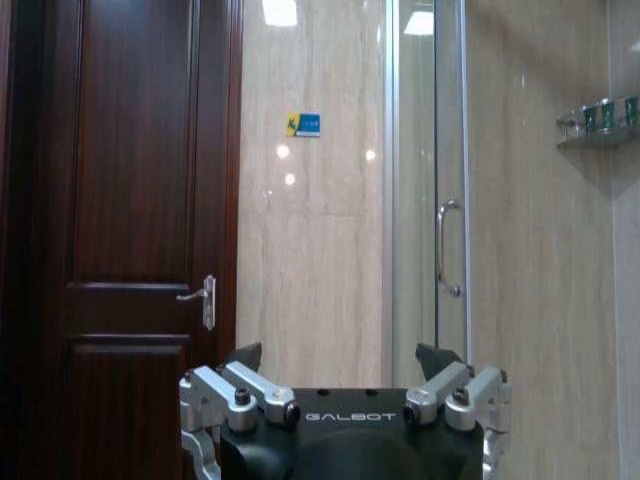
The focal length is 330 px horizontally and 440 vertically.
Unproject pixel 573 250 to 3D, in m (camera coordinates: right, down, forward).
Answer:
(0.918, 0.014, 1.184)

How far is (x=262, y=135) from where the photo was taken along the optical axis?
1.144 meters

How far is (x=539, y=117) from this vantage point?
120.1cm

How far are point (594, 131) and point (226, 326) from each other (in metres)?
1.341

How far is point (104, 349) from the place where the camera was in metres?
1.156

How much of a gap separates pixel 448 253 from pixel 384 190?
464mm

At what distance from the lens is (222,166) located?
112.2cm

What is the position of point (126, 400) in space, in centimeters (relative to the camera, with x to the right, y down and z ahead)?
(-70.2, 41.5, 115.2)

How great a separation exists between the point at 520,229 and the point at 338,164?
2.233 feet

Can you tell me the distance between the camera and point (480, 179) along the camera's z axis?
3.825 feet

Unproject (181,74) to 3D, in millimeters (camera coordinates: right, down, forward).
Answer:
(-539, -488, 1230)

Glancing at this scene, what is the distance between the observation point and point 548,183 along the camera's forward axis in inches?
46.90

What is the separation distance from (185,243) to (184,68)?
19.74 inches

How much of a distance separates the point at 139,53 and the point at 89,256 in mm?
597

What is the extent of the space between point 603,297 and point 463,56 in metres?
0.957

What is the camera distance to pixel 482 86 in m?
1.193

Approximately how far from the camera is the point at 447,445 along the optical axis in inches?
4.91

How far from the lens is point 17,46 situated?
1.105m
